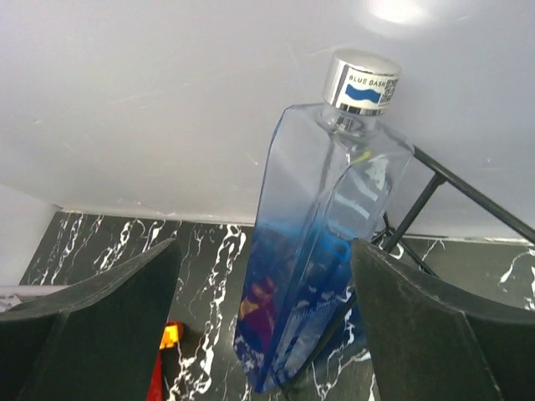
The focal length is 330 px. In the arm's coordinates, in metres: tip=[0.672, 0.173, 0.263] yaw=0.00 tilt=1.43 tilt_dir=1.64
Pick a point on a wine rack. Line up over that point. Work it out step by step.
Wine rack: pixel (476, 196)
Going straight down, the gripper lands at: (348, 312)
Error right in the image ~ 0.093 m
Error up in the image ~ 0.022 m
Image right, in the arm's axes = (cos(yaw), sin(yaw)) = (cos(0.00), sin(0.00)) = (1.000, 0.000)
Image up, in the arm's axes = (-sin(yaw), cos(yaw)) = (0.000, 1.000)
Move = error right * image right + error up * image up = 0.093 * (1.000, 0.000) + 0.022 * (0.000, 1.000) = (0.093, 0.022) m
Goal = tip + move = (0.672, 0.173) + (0.093, 0.022) = (0.765, 0.195) m
Distance to move = sqrt(0.093**2 + 0.022**2) = 0.096 m
Lined up before moving (within 0.02 m)? 0.096 >= 0.02, so no
